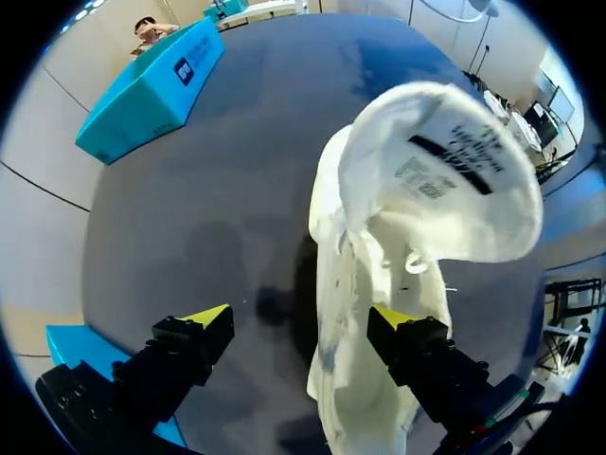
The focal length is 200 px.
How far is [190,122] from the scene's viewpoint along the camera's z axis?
282mm

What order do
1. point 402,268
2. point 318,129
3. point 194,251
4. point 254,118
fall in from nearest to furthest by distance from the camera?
point 402,268 → point 194,251 → point 318,129 → point 254,118

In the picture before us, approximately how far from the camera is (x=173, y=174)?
25.4cm

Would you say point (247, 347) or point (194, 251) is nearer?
point (247, 347)

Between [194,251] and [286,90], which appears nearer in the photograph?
[194,251]

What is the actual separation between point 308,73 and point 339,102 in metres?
0.108

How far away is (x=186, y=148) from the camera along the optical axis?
26.5 centimetres

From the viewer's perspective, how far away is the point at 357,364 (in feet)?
0.513

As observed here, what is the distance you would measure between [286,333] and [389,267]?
11.8cm

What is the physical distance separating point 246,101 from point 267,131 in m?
0.093

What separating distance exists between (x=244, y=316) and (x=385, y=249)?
15.5 cm

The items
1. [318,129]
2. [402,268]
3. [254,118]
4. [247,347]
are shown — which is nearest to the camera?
[402,268]

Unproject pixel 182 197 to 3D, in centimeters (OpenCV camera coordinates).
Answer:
(-16.4, -4.8, 24.0)

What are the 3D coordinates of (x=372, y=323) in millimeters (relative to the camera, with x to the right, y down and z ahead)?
(39, 49, 95)

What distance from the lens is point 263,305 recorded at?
0.193 meters

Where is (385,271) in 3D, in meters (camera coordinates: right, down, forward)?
(0.076, 0.035, 0.166)

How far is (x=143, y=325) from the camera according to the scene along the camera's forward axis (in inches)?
7.94

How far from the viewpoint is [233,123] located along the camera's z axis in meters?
0.262

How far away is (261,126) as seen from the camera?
25.2 cm

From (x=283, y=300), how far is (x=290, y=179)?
5.18 inches

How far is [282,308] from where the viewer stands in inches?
7.47

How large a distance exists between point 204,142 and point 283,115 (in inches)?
4.98

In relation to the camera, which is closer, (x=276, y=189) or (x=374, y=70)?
(x=276, y=189)
